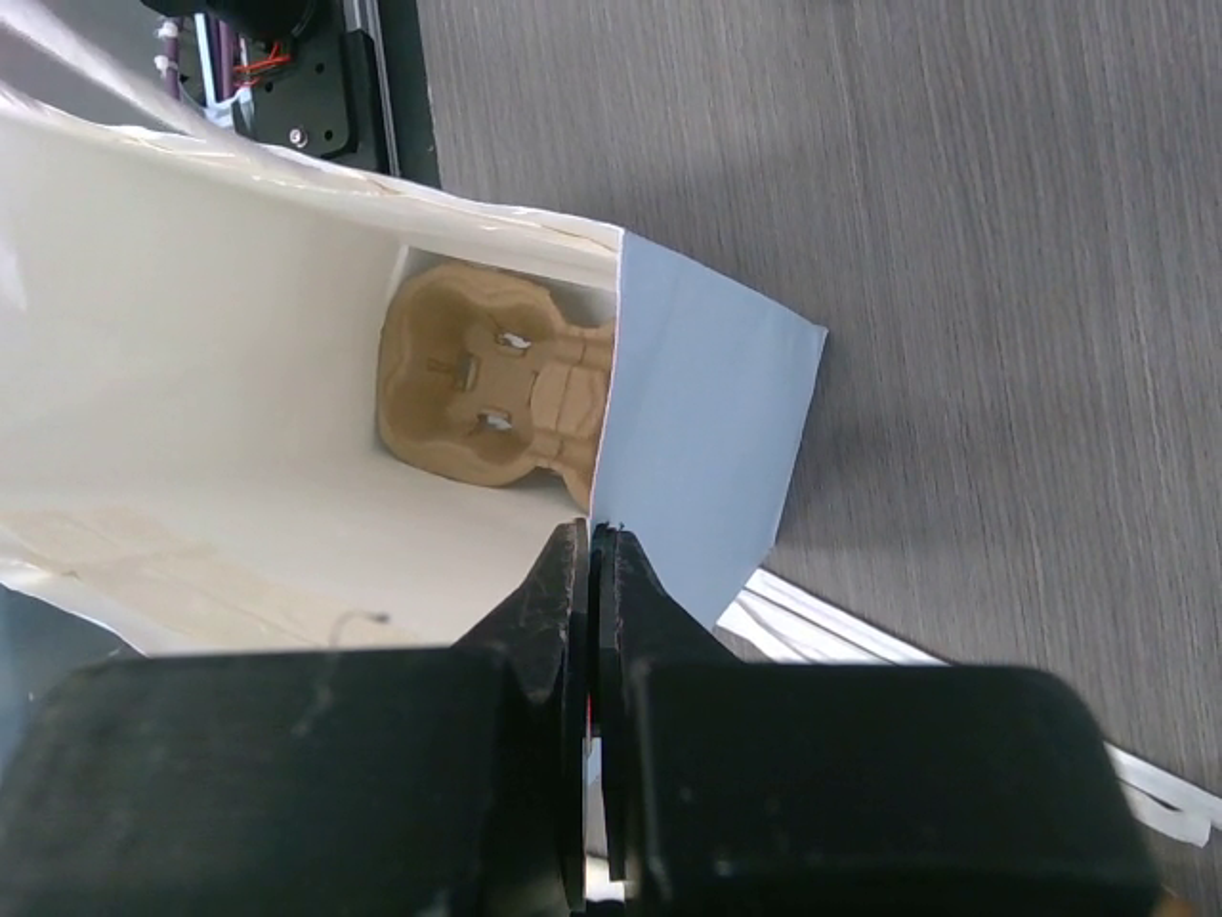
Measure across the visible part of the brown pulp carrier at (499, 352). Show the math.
Actual size ≈ 10.0 cm
Edges: (469, 482), (518, 275)
Apparent size = √((518 - 469)² + (482 - 275)²) = 213 px
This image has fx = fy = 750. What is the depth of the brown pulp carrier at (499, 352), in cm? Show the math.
Depth = focal length · actual size / apparent size = 750 · 10.0 / 213 = 35.2 cm
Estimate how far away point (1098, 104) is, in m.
0.32
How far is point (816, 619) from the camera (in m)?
0.37
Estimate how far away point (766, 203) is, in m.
0.37
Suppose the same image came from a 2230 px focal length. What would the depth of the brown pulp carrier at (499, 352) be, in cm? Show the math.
Depth = focal length · actual size / apparent size = 2230 · 10.0 / 213 = 104.7 cm
